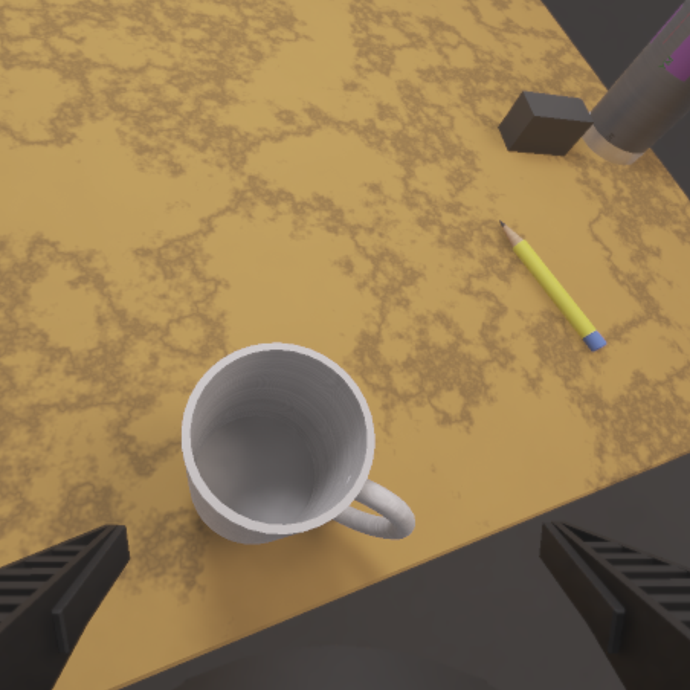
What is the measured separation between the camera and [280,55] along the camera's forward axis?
41.3 centimetres

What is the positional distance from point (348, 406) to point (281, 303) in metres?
0.13

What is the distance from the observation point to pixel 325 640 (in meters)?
0.76

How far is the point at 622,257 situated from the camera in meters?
0.42

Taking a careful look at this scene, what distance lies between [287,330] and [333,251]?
7.7cm

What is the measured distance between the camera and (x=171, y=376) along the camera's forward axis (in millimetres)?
258

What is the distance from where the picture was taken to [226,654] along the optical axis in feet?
2.31

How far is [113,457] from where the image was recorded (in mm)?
230

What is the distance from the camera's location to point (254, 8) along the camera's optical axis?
433 mm

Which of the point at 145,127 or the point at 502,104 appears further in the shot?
the point at 502,104

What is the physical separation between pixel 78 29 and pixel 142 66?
0.196ft

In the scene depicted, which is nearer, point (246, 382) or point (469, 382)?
point (246, 382)

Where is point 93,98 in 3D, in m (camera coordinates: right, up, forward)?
(-0.189, 0.184, 0.332)

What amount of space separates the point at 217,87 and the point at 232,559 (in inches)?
14.13

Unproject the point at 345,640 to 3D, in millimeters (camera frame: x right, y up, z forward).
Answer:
(0, -516, 764)

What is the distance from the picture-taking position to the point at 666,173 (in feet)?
1.65

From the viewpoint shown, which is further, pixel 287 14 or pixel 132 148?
pixel 287 14
